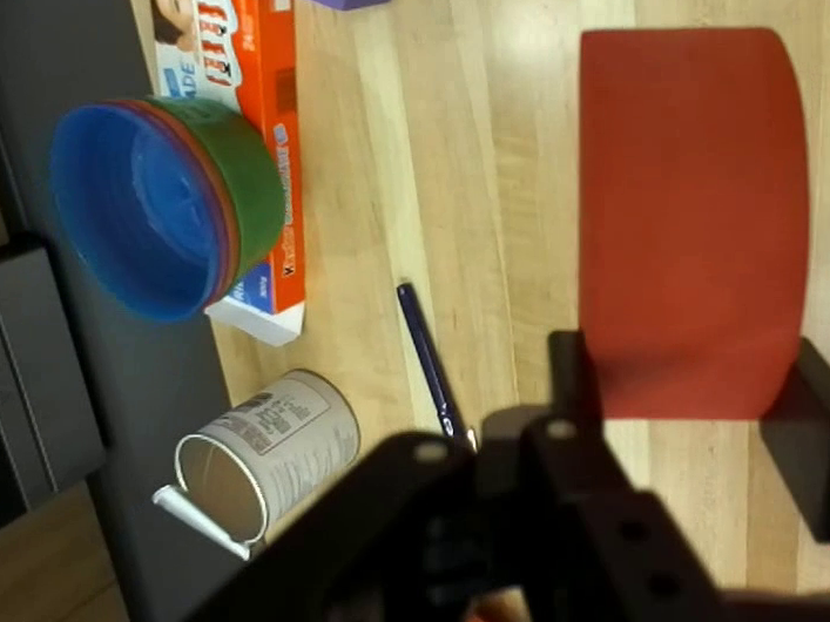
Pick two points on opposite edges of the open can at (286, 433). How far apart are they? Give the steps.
True span ≈ 11.1 cm
Edge pixels: (200, 512), (336, 388)
Span in pixels = √((336 - 200)² + (512 - 388)²) = 184 px
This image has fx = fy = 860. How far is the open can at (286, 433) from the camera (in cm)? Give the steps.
Distance from the camera = focal length × true span / span in pixels = 860 × 11.1 / 184 = 51.9 cm
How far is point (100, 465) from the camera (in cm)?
283.4
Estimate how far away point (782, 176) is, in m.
0.144
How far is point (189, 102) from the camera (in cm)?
45.7
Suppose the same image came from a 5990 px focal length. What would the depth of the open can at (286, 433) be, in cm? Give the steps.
Distance from the camera = focal length × true span / span in pixels = 5990 × 11.1 / 184 = 361.4 cm
